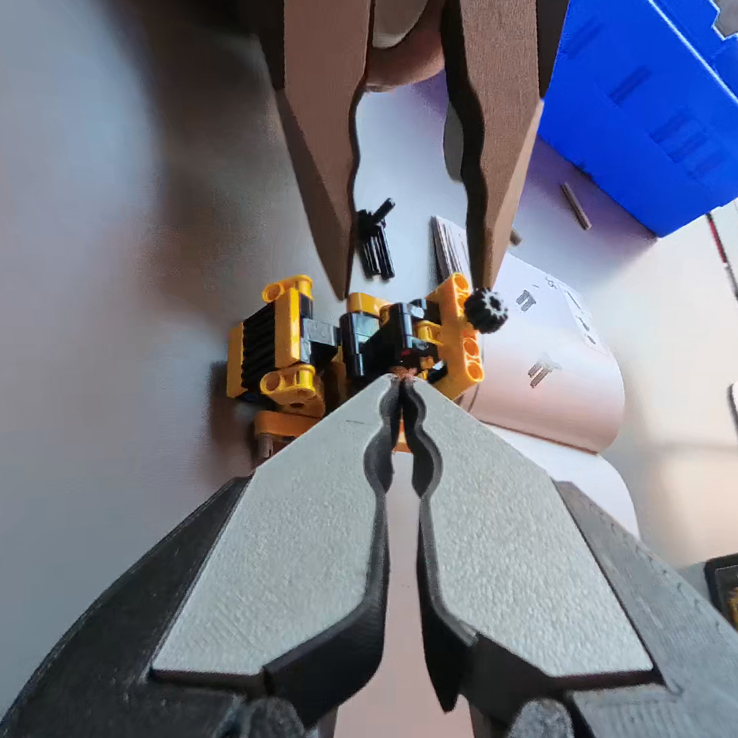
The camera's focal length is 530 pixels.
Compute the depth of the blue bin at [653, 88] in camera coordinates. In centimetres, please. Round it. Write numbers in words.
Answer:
Thirty-seven centimetres
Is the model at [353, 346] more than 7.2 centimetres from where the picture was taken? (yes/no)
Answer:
Yes
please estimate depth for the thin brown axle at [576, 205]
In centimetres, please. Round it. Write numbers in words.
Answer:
Forty centimetres
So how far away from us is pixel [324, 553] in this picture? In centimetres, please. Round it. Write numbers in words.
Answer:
Eight centimetres
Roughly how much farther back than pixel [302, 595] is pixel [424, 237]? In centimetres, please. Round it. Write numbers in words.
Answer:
Twenty-one centimetres
